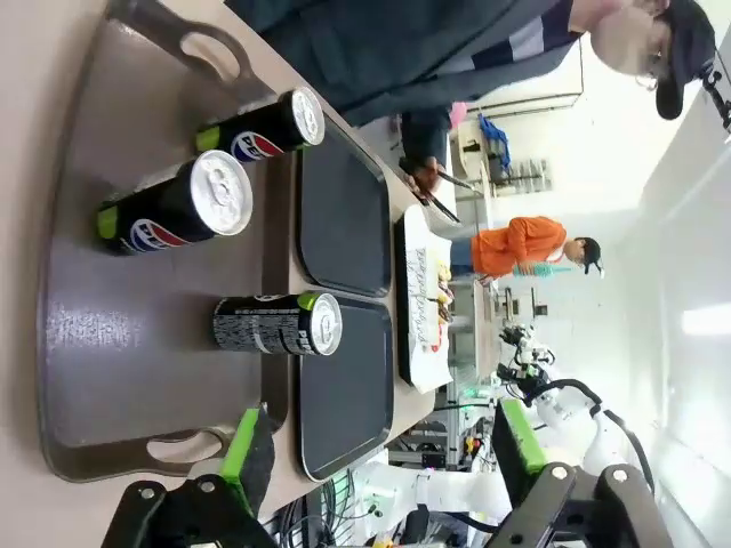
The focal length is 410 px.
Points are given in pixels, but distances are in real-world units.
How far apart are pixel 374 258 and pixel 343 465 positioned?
1.225 feet

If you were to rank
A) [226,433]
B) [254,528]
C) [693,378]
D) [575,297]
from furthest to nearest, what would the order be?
[575,297]
[693,378]
[226,433]
[254,528]

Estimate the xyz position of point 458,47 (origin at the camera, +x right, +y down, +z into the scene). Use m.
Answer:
(0.157, -0.393, 0.612)

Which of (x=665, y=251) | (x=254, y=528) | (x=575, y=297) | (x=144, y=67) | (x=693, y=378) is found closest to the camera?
(x=254, y=528)

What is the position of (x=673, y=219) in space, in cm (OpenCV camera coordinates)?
(270.9, -52.8, 290.8)

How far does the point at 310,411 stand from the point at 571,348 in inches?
176.92

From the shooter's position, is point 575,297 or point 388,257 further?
point 575,297

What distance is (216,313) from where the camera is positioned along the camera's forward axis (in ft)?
1.206

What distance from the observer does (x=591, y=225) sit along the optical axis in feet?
14.291

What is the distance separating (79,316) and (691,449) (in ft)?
12.256

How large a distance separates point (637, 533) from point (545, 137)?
5.411 metres

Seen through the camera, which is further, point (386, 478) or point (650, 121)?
point (650, 121)

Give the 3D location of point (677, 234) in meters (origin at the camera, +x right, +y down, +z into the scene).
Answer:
(2.695, -0.390, 2.841)

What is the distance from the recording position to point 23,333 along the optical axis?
0.199 metres

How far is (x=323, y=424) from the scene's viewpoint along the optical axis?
553mm

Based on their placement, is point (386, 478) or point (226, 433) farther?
point (386, 478)

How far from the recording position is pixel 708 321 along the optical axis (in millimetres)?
2340

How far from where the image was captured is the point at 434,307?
1043 mm

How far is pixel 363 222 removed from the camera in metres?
0.736

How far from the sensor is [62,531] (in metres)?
0.194

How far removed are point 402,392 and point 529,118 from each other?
494.9 cm

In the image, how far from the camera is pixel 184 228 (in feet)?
0.752

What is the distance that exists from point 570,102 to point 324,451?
5318 mm
